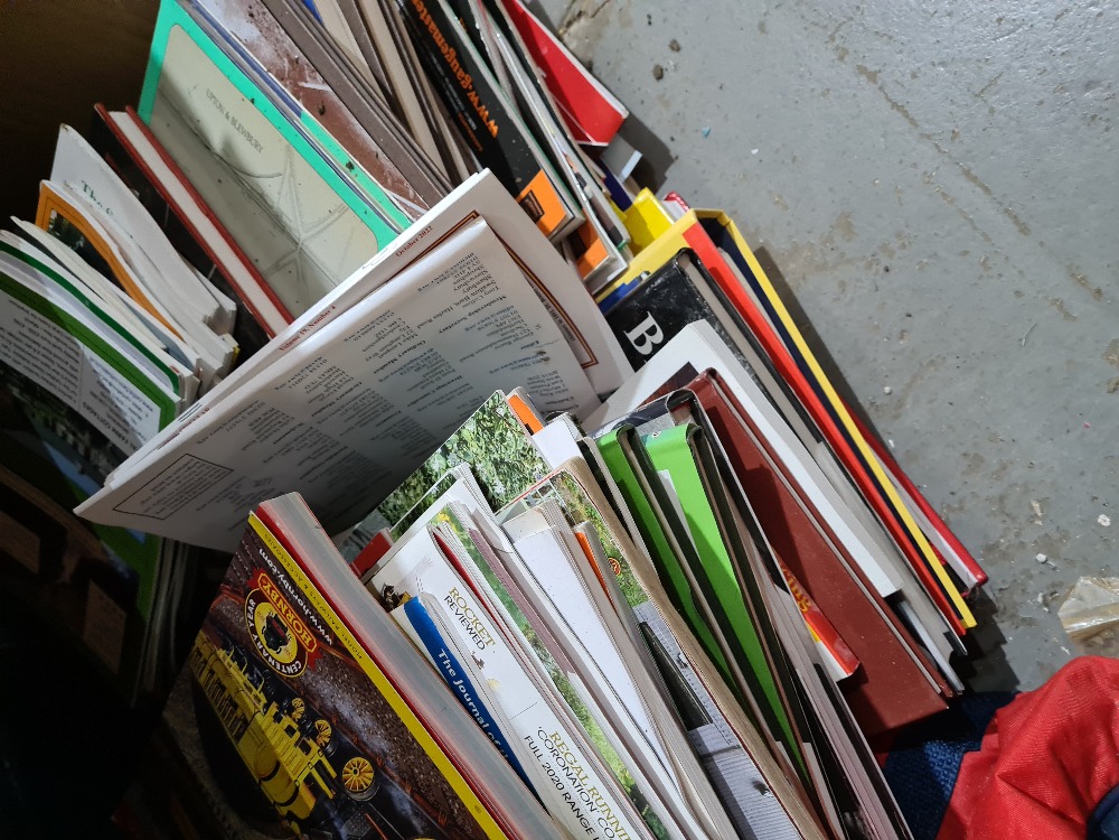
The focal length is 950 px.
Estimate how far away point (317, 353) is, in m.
0.466
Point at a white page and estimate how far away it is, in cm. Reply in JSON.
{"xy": [356, 399], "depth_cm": 51.7}
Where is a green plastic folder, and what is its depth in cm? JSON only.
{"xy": [720, 571], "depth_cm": 44.7}
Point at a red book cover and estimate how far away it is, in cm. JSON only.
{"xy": [820, 420], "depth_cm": 56.6}
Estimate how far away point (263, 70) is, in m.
0.535
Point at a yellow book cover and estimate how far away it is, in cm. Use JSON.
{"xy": [790, 364], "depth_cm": 56.2}
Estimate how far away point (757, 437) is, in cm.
51.7
